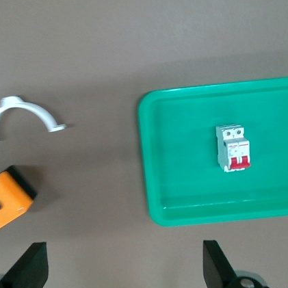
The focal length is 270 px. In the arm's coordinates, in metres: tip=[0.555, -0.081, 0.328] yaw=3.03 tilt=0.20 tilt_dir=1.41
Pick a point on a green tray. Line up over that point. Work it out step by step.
Green tray: at (154, 189)
Going straight down, the gripper lands at: (136, 125)
Error right in the image ≈ 0.033 m
Error up in the image ≈ -0.118 m
Image right, in the arm's axes = (cos(yaw), sin(yaw)) = (cos(3.03), sin(3.03)) = (-0.994, 0.111)
Image up, in the arm's axes = (-sin(yaw), cos(yaw)) = (-0.111, -0.994)
Move = error right * image right + error up * image up = 0.033 * (-0.994, 0.111) + (-0.118) * (-0.111, -0.994) = (-0.020, 0.121) m
New position = tip + move = (0.555, -0.081) + (-0.020, 0.121) = (0.535, 0.040) m
Length of the move = sqrt((-0.020)^2 + 0.121^2) = 0.123 m
Lined up already (within 0.02 m)? 0.123 >= 0.02, so no
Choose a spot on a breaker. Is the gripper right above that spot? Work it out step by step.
Breaker: at (232, 148)
Going straight down, the gripper lands at: (136, 125)
Error right in the image ≈ 0.157 m
Error up in the image ≈ -0.024 m
Image right, in the arm's axes = (cos(yaw), sin(yaw)) = (cos(3.03), sin(3.03)) = (-0.994, 0.111)
Image up, in the arm's axes = (-sin(yaw), cos(yaw)) = (-0.111, -0.994)
Move = error right * image right + error up * image up = 0.157 * (-0.994, 0.111) + (-0.024) * (-0.111, -0.994) = (-0.153, 0.041) m
New position = tip + move = (0.555, -0.081) + (-0.153, 0.041) = (0.402, -0.040) m
Length of the move = sqrt((-0.153)^2 + 0.041^2) = 0.158 m
Lined up (within 0.02 m)? 0.158 >= 0.02, so no
